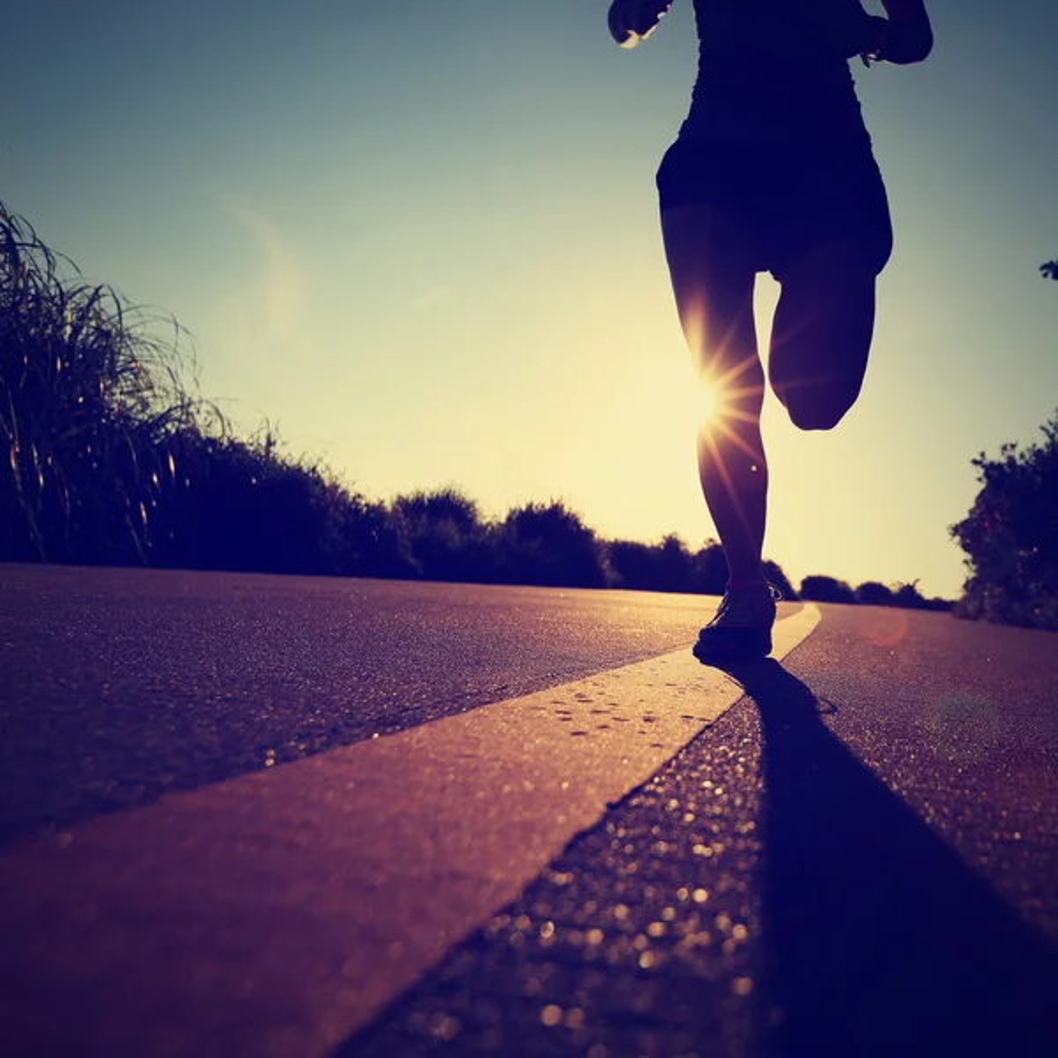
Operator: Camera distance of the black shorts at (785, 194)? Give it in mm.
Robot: Approximately 2369 millimeters.
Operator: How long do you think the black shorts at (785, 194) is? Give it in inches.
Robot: Maybe 16.9 inches.
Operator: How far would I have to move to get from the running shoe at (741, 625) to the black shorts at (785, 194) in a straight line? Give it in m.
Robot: Close to 0.792 meters.
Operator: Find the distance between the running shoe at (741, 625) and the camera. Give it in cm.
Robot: 228.3 centimeters, roughly.
